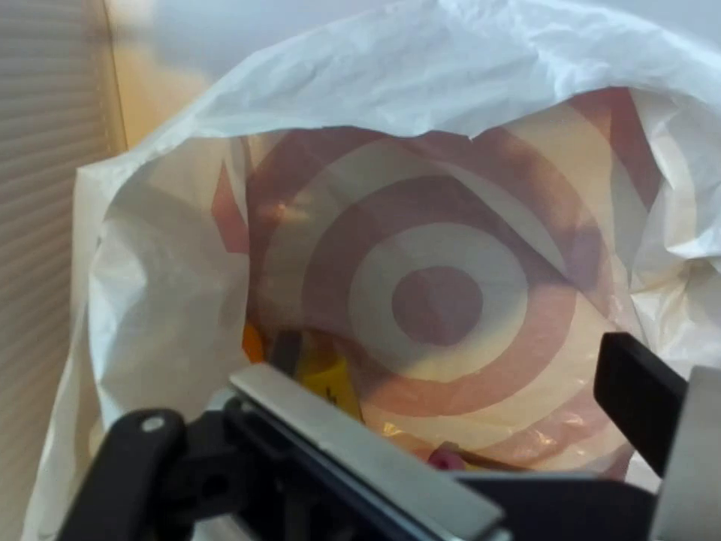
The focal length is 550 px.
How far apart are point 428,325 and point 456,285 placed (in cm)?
2.5

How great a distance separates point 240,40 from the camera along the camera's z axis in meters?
0.243

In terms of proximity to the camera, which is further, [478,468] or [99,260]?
[478,468]

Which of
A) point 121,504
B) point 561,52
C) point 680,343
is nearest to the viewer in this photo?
point 121,504

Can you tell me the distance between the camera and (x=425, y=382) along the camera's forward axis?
0.283m

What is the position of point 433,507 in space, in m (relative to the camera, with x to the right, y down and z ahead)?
(0.010, 0.032, 0.075)

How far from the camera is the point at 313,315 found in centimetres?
27.4

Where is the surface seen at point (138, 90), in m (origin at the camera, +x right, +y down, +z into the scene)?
(-0.102, -0.083, 0.252)

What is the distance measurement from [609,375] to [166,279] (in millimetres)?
133

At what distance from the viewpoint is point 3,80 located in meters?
0.186

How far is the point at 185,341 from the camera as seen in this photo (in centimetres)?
17.9

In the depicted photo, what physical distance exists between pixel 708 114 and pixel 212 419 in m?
0.170

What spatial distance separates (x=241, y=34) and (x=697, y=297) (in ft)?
0.754

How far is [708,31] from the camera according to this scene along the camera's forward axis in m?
0.226

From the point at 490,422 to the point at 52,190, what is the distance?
0.231 metres

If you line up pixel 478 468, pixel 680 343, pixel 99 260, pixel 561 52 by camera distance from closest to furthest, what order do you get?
pixel 99 260 → pixel 561 52 → pixel 680 343 → pixel 478 468

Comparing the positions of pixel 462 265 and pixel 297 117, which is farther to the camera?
pixel 462 265

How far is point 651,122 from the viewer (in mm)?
200

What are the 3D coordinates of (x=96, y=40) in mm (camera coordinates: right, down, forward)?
(-116, -101, 241)

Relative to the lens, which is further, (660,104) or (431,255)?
(431,255)

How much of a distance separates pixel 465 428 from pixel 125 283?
201mm

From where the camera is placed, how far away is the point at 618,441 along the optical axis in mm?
289

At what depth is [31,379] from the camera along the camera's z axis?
0.198 metres
